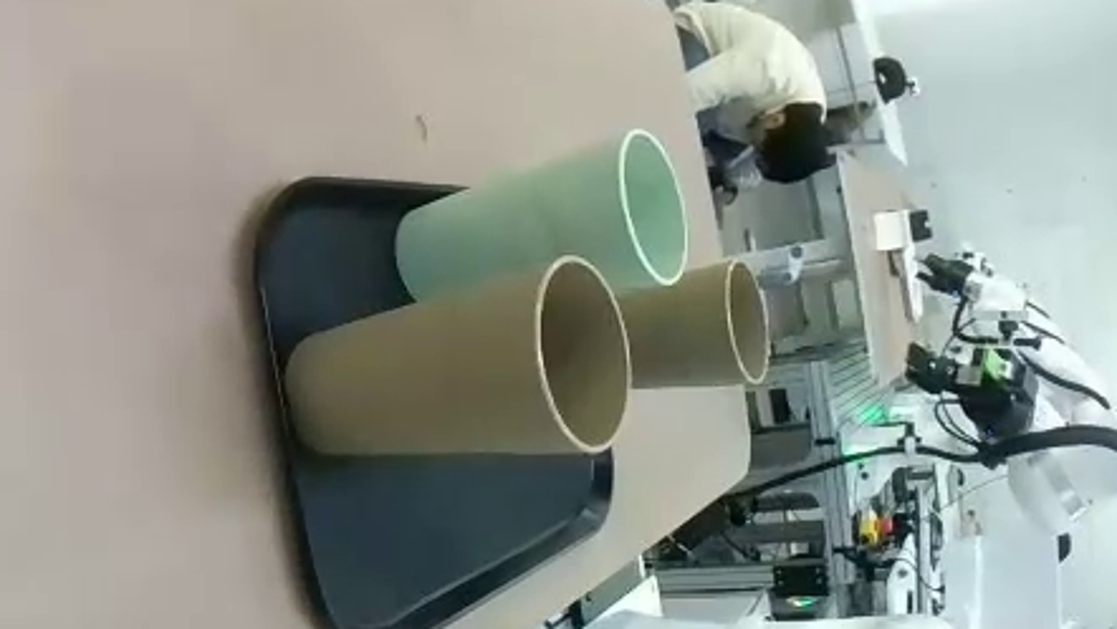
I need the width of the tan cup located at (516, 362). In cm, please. 7.1 cm
